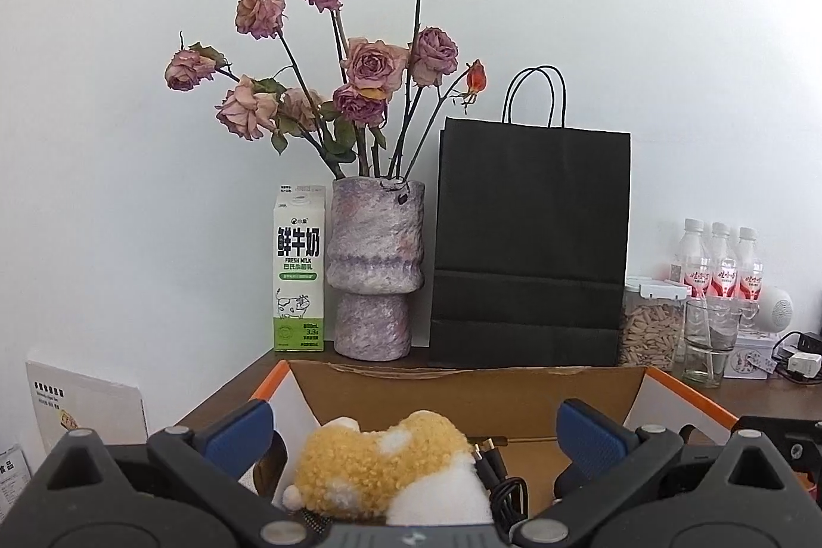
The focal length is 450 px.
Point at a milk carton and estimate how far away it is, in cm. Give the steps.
Pixel: (301, 207)
Opposite edges: (298, 351), (300, 186)
Span in the image = sqrt((300 - 298)**2 + (351 - 186)**2) = 165 px
True span ~ 23.3 cm
Depth = focal length * true span / span in the image = 450 * 23.3 / 165 = 63.5 cm
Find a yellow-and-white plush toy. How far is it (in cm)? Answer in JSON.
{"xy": [411, 473], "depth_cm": 21.7}
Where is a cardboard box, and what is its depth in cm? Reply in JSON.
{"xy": [513, 403], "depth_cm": 37.1}
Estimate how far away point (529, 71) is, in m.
0.60
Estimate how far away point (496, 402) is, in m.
0.37
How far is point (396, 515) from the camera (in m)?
0.20
